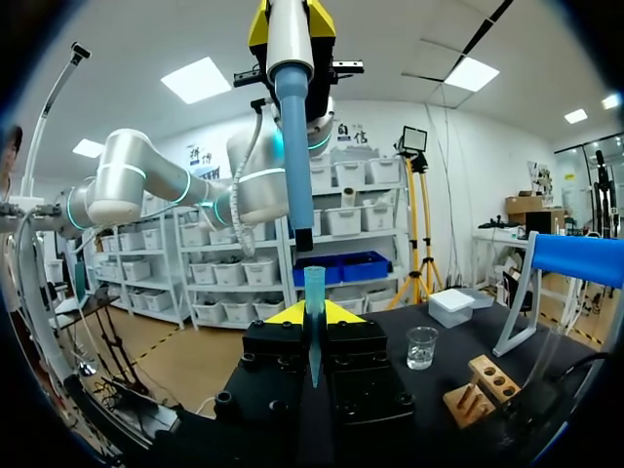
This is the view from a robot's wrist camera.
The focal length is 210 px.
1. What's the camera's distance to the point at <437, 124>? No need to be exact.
2.2 m.
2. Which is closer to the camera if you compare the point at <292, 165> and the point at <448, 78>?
The point at <292, 165>.
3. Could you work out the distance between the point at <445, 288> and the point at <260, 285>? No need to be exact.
2.3 m.
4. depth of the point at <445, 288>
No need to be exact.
2.3 m.
